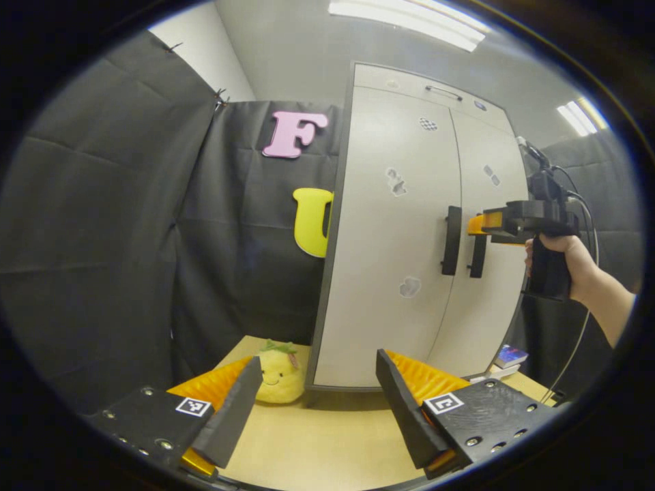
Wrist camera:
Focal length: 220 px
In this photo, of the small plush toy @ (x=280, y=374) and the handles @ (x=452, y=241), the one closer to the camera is the handles.
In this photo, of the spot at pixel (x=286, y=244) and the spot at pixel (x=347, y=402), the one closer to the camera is the spot at pixel (x=347, y=402).
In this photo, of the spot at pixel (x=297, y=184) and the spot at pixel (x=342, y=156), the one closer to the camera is the spot at pixel (x=342, y=156).
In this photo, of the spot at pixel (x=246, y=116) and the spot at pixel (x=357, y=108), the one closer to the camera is the spot at pixel (x=357, y=108).
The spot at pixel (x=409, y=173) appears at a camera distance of 400 millimetres.
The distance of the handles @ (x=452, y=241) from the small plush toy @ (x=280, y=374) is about 519 millimetres.
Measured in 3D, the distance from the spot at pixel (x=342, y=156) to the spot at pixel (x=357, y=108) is 149 millimetres.
